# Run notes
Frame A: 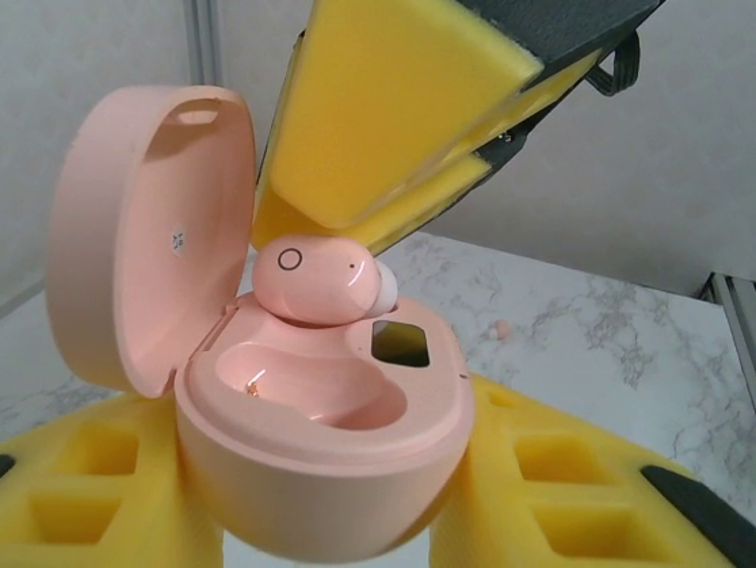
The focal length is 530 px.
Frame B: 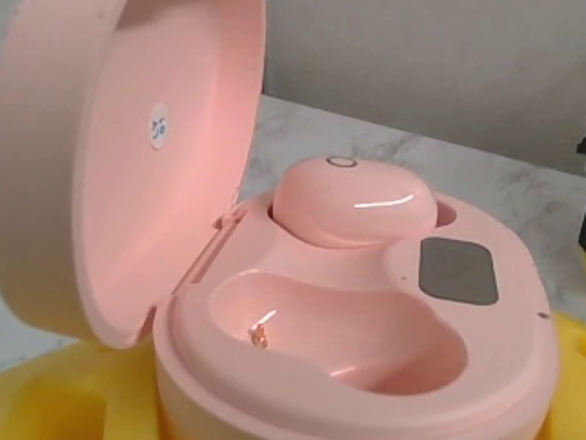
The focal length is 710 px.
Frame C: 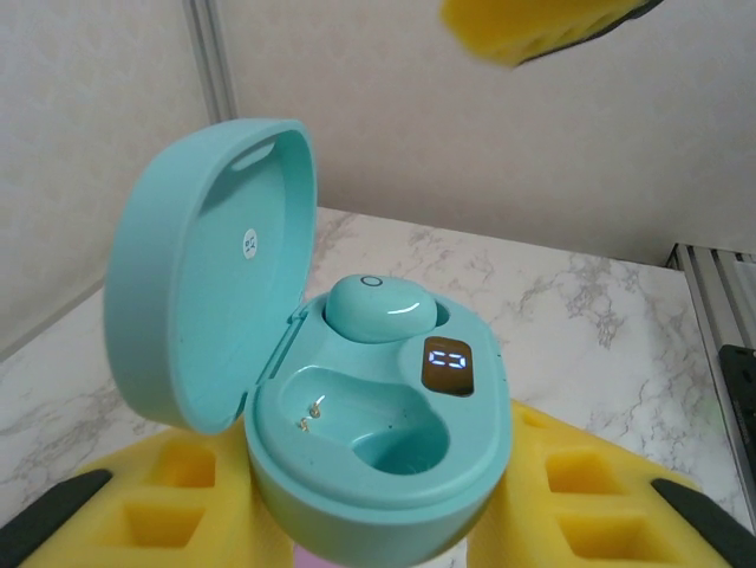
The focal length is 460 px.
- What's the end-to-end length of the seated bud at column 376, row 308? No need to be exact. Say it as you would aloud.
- twenty-one millimetres
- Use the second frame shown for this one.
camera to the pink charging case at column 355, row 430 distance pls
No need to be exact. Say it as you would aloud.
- fifty-three millimetres
